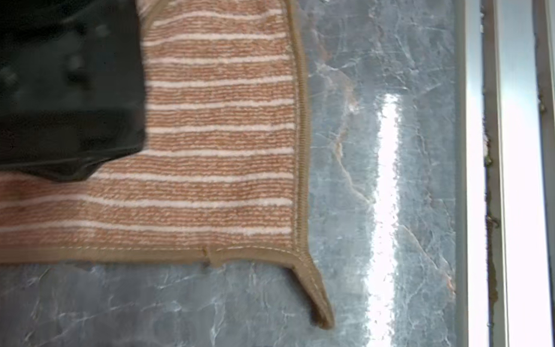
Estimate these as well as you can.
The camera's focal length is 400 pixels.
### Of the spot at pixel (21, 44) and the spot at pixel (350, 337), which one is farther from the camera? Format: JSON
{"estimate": "spot at pixel (350, 337)"}

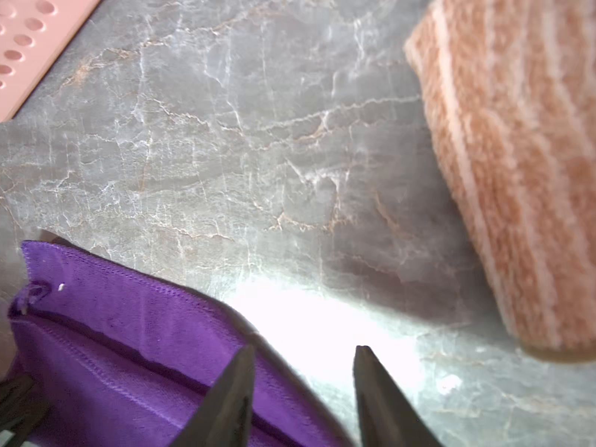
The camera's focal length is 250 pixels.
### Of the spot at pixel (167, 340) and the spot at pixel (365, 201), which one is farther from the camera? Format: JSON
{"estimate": "spot at pixel (167, 340)"}

